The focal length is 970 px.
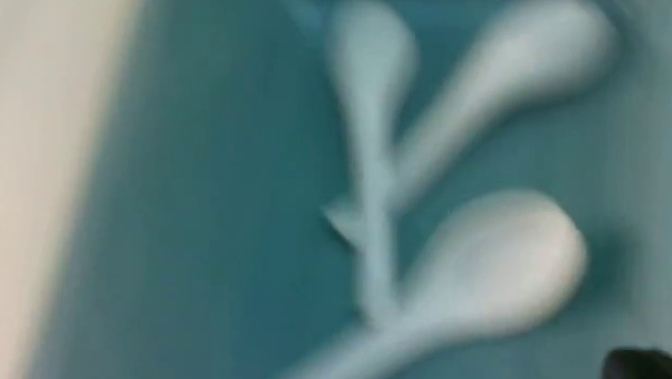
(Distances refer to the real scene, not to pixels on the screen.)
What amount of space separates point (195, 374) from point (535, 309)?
14.0 centimetres

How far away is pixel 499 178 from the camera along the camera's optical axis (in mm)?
404

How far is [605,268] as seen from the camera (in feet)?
1.23

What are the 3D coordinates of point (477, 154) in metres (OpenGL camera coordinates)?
(0.061, 0.015, -0.412)

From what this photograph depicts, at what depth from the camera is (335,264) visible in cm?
41.0

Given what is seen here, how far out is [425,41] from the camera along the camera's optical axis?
0.45 meters

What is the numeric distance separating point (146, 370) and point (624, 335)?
0.598 feet

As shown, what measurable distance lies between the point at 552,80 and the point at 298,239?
0.422 ft

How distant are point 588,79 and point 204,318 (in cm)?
19.0

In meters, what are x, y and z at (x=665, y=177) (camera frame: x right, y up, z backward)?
(0.106, 0.004, -0.309)

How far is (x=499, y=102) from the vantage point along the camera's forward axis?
1.351ft

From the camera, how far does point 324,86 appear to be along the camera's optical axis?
0.45 metres

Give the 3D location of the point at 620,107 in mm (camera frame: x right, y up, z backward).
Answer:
(118, 34, -400)

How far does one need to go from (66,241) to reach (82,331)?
33 millimetres

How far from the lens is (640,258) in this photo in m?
0.37

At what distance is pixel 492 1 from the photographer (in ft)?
1.46

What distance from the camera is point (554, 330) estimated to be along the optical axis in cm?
37.3

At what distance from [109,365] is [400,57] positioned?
7.10 inches
